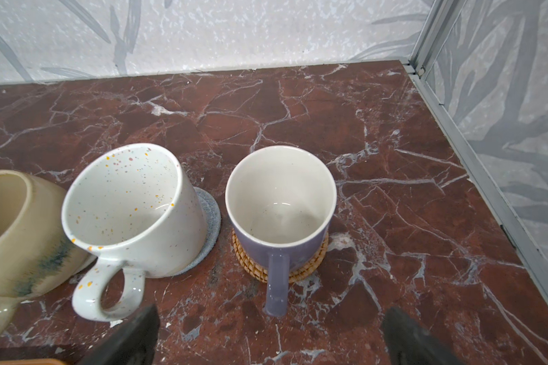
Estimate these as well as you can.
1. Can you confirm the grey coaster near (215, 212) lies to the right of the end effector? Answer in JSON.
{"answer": false}
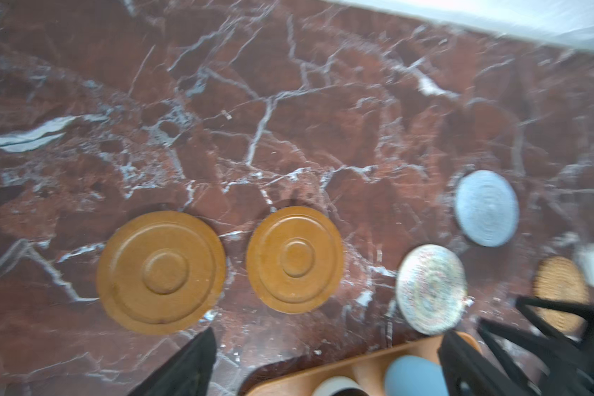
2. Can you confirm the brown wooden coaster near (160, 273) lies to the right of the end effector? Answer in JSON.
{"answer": false}
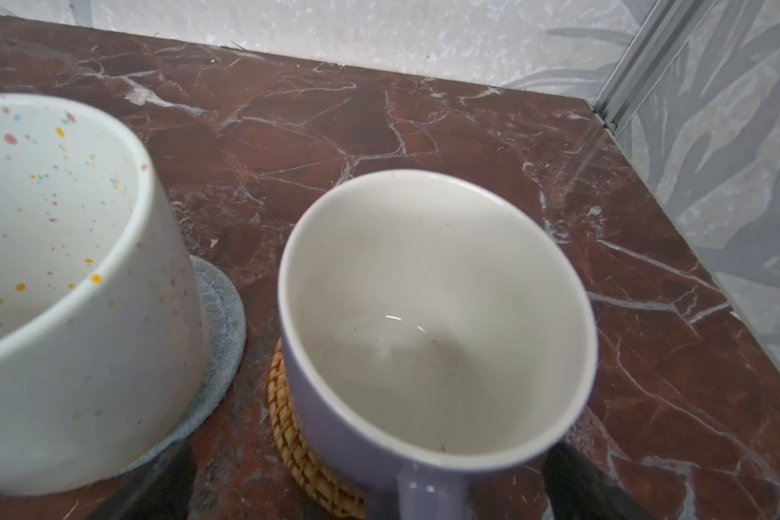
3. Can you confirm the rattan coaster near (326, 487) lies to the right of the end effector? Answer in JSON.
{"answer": false}
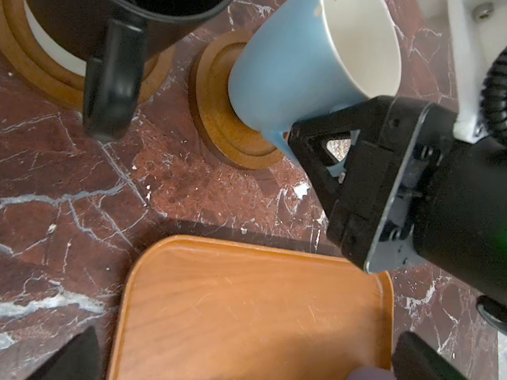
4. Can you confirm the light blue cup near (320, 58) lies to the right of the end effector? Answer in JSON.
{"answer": true}
